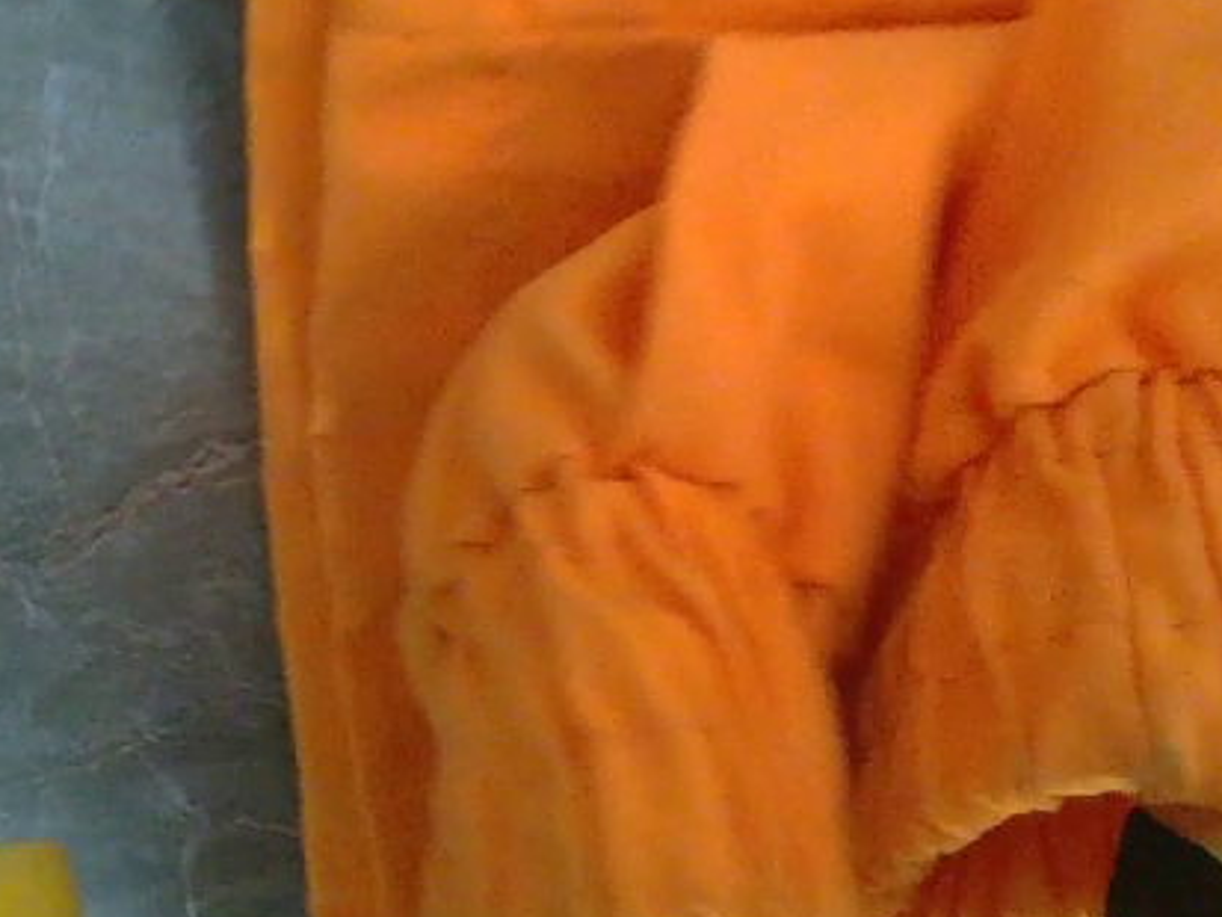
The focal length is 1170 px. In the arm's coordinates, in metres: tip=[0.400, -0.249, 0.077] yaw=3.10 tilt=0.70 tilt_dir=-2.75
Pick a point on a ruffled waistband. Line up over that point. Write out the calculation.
Ruffled waistband: at (619, 735)
Where the gripper would land: (589, 868)
Error right in the image ≈ 0.000 m
Error up in the image ≈ 0.013 m
Image right, in the arm's axes = (cos(yaw), sin(yaw)) = (cos(3.10), sin(3.10)) = (-0.999, 0.042)
Image up, in the arm's axes = (-sin(yaw), cos(yaw)) = (-0.042, -0.999)
Move = error right × image right + error up × image up = 0.000 × (-0.999, 0.042) + 0.013 × (-0.042, -0.999) = (-0.001, -0.013) m
Target = tip + move = (0.400, -0.249) + (-0.001, -0.013) = (0.399, -0.262) m
Length of the move = √((-0.001)² + (-0.013)²) = 0.013 m
Lined up already (within 0.02 m)? 0.013 < 0.02, so yes
